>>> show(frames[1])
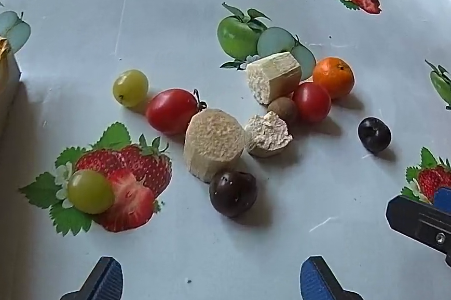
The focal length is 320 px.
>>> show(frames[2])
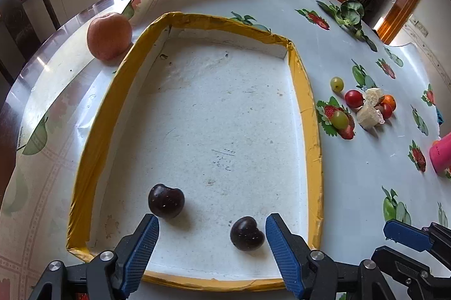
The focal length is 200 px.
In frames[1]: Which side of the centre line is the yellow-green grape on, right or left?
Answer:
left
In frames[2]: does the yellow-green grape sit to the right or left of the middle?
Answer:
right
